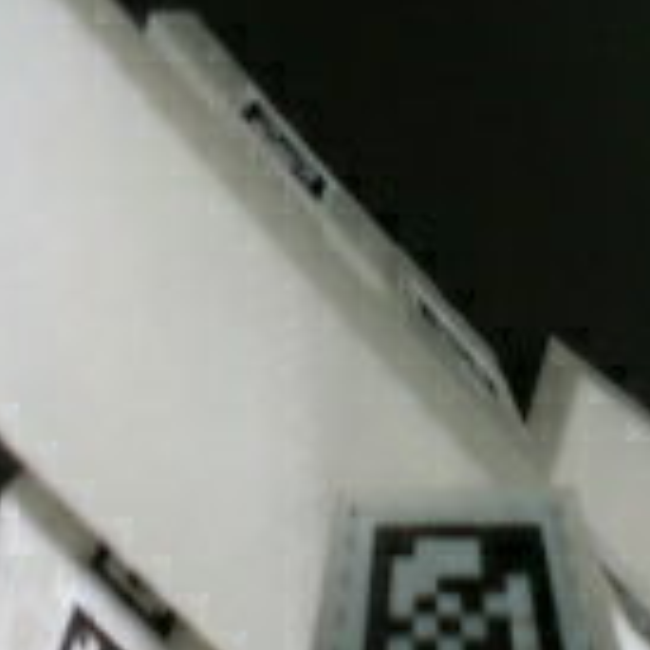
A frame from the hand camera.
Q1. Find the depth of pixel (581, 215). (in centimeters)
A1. 18.7 cm

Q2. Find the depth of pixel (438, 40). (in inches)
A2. 7.3 in

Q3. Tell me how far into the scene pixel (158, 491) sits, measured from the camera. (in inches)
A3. 3.9 in

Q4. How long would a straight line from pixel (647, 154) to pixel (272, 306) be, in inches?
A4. 5.0 in

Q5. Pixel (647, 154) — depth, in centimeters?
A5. 18.4 cm

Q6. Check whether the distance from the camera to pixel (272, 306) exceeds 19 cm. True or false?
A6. False

